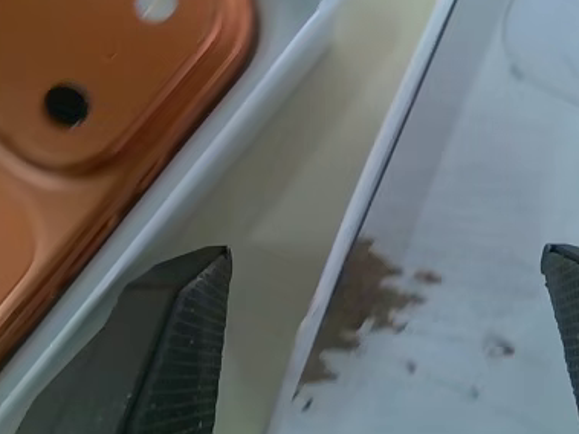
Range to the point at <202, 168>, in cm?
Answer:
I'd estimate 10.0 cm.
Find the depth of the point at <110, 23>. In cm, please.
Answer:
9.2 cm.
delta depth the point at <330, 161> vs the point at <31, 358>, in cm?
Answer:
By about 2.3 cm.
